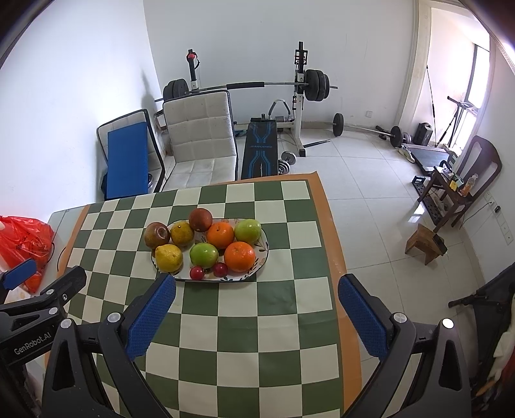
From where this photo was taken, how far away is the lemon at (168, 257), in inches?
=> 14.7 inches.
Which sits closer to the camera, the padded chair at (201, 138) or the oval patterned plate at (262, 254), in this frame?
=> The oval patterned plate.
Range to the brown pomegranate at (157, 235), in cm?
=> 39.4 centimeters.
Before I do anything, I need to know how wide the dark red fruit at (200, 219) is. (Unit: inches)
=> 2.2 inches.
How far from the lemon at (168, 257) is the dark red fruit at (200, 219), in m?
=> 0.109 meters.
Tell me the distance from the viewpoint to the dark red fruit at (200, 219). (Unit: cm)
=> 42.2 centimeters.
